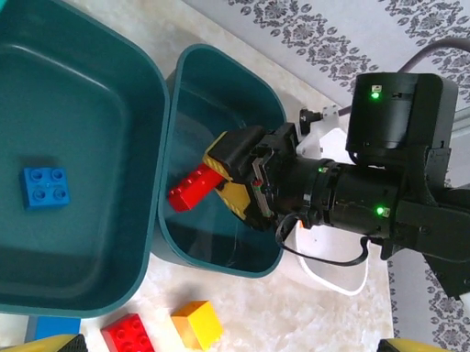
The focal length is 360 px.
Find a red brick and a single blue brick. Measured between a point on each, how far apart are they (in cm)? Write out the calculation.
Red brick: pixel (190, 188), depth ≈ 37.6 cm
Single blue brick: pixel (45, 187), depth ≈ 29.6 cm
Difference across the image ≈ 11.2 cm
Depth difference = 37.6 − 29.6 = 8.0 cm
Straight-line distance = √(difference across the image² + depth difference²) = √(11.2² + 8.0²) = 13.8 cm
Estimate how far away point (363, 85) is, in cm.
26.4
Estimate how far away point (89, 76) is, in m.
0.356
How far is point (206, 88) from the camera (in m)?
0.446
